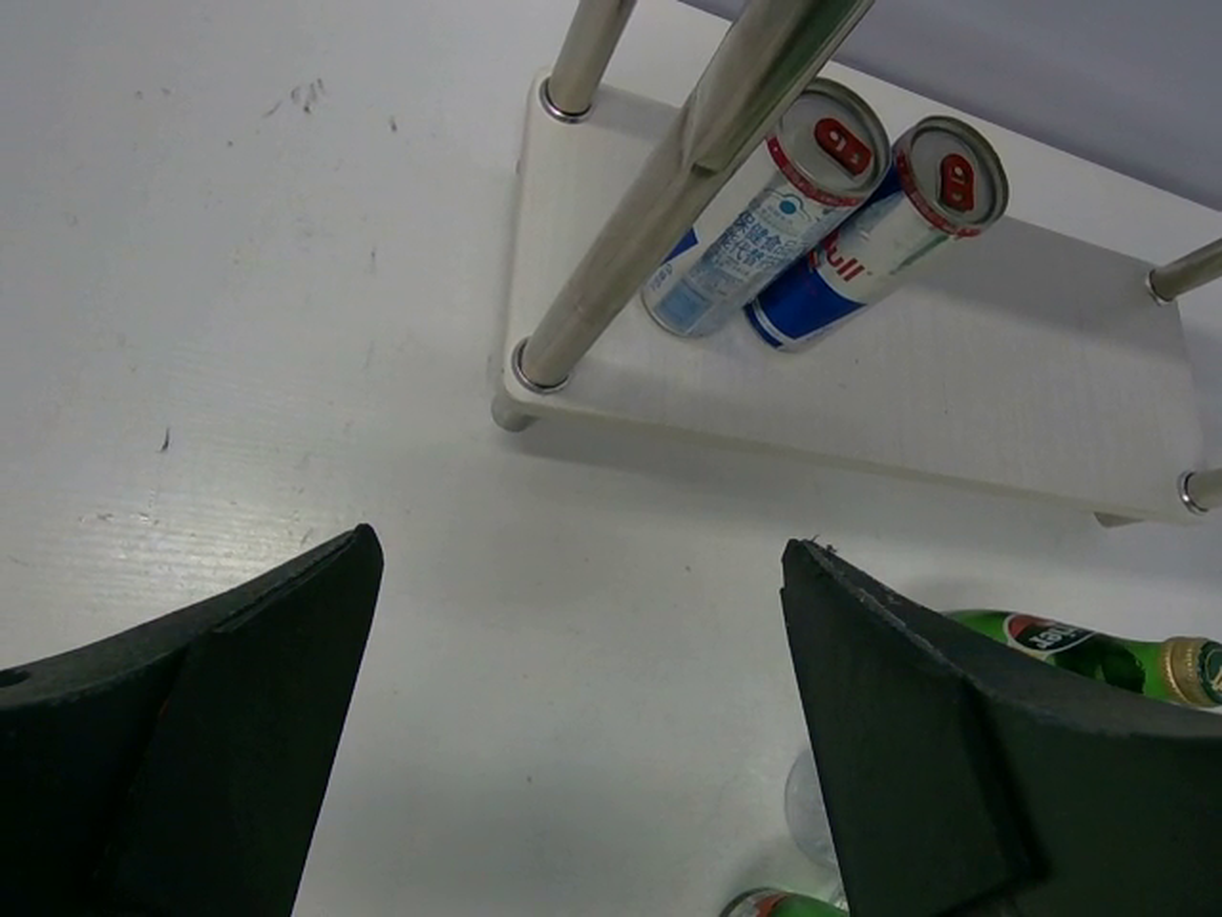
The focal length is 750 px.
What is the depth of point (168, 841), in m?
0.081
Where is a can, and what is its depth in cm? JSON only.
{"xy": [944, 191], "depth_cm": 29.8}
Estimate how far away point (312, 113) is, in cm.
42.1
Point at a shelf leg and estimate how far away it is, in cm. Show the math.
Location: (596, 37)
Edges: (563, 45), (606, 64)
Apparent size = √((606 - 563)² + (64 - 45)²) = 47 px
Physical size ≈ 2.4 cm
Distance from the camera = focal length · physical size / apparent size = 750 · 2.4 / 47 = 38.3 cm
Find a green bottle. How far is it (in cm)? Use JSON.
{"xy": [1177, 669], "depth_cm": 29.8}
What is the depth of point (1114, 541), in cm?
55.6
